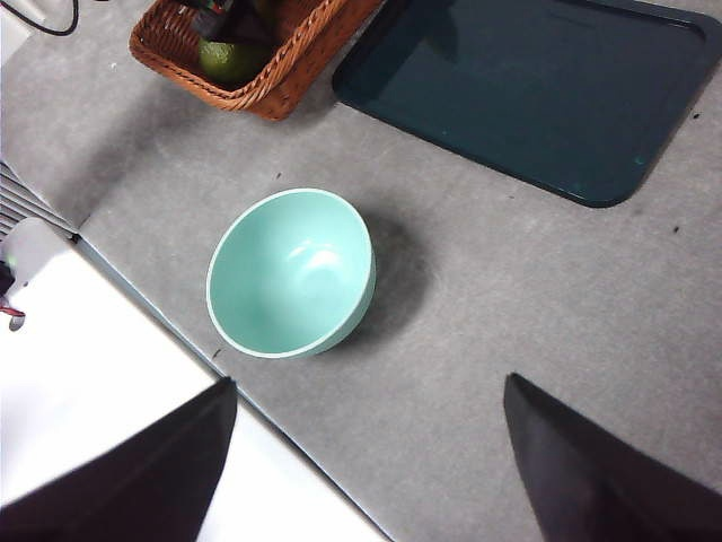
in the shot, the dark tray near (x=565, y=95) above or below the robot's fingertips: Above
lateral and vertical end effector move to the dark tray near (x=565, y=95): Right by 14.2 centimetres and up by 5.6 centimetres
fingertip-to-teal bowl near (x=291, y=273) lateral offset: Left by 6.1 centimetres
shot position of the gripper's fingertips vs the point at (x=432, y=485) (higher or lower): Higher
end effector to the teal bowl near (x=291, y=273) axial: 25.8 centimetres
